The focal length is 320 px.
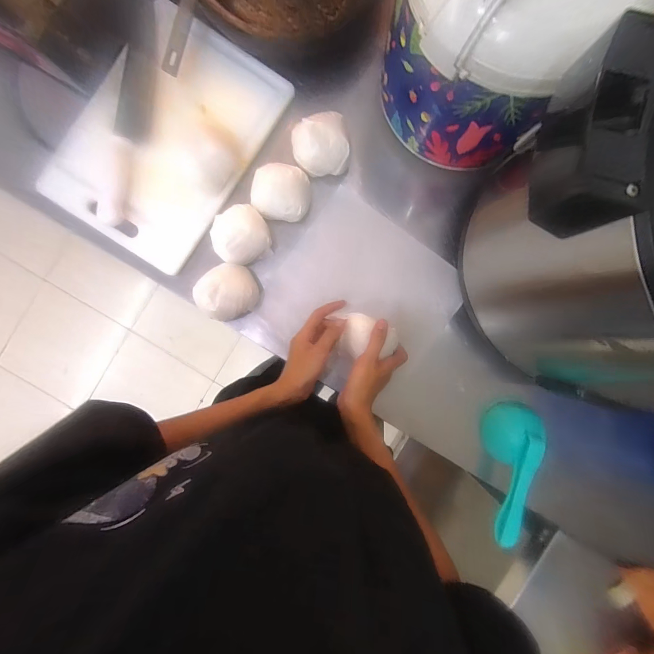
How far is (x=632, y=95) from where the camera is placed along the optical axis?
20.8cm

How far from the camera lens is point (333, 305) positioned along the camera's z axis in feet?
1.50

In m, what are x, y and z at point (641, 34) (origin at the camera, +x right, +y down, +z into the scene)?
(0.199, -0.186, 0.206)

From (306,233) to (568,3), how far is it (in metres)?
0.36

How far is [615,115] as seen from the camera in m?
0.21

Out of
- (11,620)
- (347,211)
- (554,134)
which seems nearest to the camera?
(11,620)

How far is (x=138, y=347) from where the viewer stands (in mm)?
1246

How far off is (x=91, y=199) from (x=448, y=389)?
61.5 centimetres

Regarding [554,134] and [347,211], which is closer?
[554,134]

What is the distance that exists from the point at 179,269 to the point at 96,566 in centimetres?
42.0

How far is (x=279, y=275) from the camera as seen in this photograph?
0.50m

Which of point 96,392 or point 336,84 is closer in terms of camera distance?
point 336,84

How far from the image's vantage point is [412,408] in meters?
0.53

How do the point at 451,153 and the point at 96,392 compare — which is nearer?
the point at 451,153

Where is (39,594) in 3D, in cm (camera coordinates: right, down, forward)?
(-12.3, 11.4, 13.9)

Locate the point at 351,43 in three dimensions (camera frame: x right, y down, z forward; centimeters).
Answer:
(3.6, -41.0, 47.0)

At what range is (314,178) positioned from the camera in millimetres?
507

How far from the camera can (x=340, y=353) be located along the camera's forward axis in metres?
0.47

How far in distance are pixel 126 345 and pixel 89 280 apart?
0.920 ft

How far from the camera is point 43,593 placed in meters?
0.14

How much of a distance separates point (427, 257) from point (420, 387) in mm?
209

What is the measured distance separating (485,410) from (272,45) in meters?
0.63

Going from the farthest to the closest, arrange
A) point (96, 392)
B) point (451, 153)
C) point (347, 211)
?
point (96, 392) > point (347, 211) > point (451, 153)
